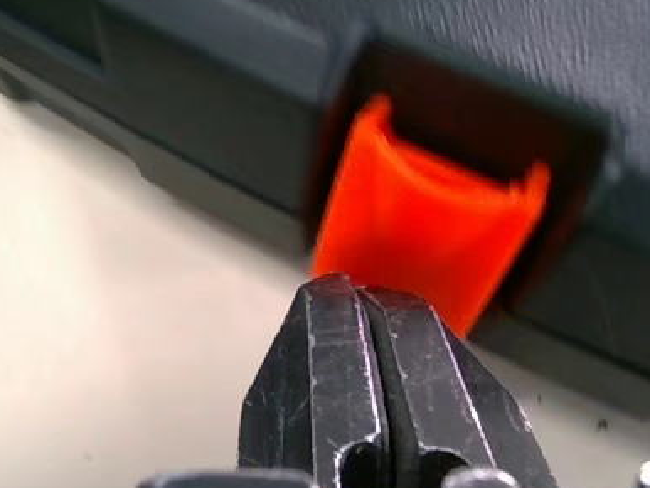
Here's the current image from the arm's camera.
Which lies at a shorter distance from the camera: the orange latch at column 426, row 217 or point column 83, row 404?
The orange latch at column 426, row 217, it seems.
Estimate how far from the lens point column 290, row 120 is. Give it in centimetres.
Roughly 9.7 centimetres from the viewpoint.
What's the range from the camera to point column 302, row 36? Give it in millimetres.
Depth: 95 millimetres.
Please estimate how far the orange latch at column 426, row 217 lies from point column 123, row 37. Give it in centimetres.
Straight line: 5.4 centimetres.
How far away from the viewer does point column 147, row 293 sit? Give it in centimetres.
Roughly 13.7 centimetres.
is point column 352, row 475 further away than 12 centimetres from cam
no
